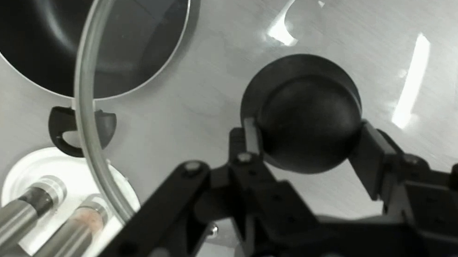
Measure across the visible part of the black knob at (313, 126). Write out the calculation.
Physical size: about 5.9 cm
Endpoints: (274, 61), (336, 165)
Size in pixels = sqrt((336 - 274)^2 + (165 - 61)^2) = 121 px
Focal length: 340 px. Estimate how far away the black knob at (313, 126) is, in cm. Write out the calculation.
Distance from the camera = focal length * physical size / size in pixels = 340 * 5.9 / 121 = 16.6 cm
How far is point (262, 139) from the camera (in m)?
0.157
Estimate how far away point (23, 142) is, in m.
0.550
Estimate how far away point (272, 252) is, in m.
0.086
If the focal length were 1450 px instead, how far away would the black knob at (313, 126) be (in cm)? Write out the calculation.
Distance from the camera = focal length * physical size / size in pixels = 1450 * 5.9 / 121 = 70.7 cm
